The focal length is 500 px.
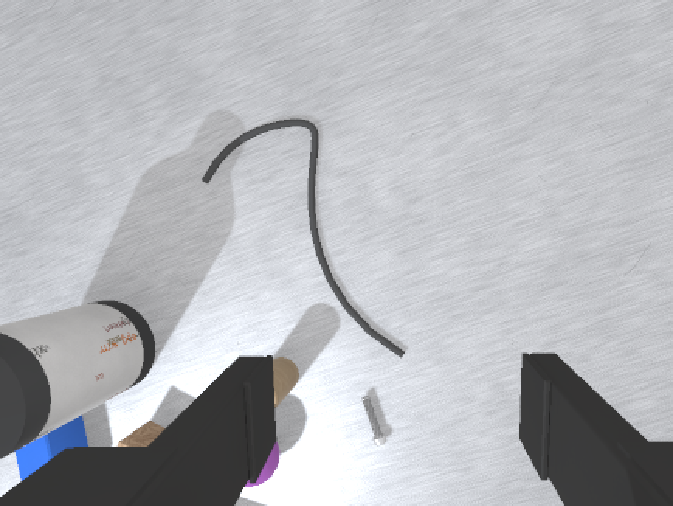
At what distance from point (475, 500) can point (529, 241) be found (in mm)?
191

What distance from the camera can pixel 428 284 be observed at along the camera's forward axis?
1.114 ft

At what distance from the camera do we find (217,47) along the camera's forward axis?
35.9cm

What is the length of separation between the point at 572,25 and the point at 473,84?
71mm

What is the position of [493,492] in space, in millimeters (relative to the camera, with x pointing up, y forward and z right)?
(-173, 340, 114)

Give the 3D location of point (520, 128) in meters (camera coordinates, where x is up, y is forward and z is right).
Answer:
(0.082, 0.319, 0.122)

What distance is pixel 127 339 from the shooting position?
360 mm

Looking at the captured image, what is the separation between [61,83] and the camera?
386 millimetres

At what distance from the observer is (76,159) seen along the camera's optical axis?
388 mm

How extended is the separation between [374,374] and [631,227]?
20.2cm

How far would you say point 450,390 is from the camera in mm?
341

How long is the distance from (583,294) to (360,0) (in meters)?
0.246

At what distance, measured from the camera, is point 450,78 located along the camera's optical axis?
327 mm

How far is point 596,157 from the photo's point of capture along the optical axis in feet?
1.016
